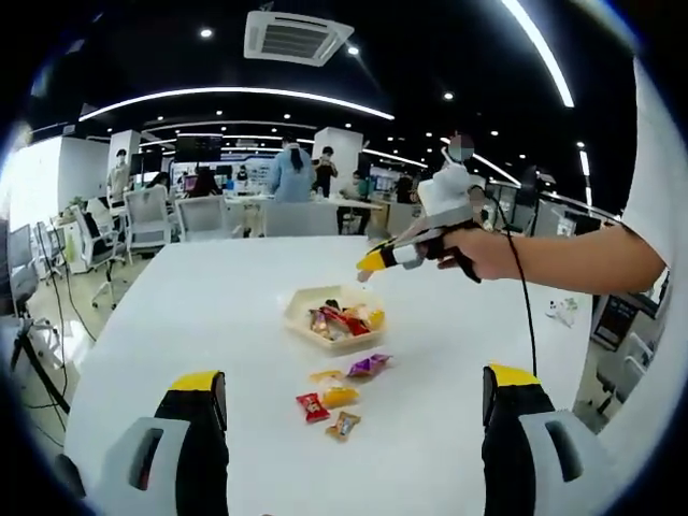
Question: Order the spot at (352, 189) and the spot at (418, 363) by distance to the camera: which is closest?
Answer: spot at (418, 363)

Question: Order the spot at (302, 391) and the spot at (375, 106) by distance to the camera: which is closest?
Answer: spot at (302, 391)

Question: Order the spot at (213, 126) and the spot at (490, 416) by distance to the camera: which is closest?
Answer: spot at (490, 416)

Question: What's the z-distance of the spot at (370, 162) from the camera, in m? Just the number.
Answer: 3.89

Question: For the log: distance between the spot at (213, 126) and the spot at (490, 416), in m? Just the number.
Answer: 6.88

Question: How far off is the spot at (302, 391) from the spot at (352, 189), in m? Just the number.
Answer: 4.11

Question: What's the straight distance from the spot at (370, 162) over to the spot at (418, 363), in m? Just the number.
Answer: 4.10

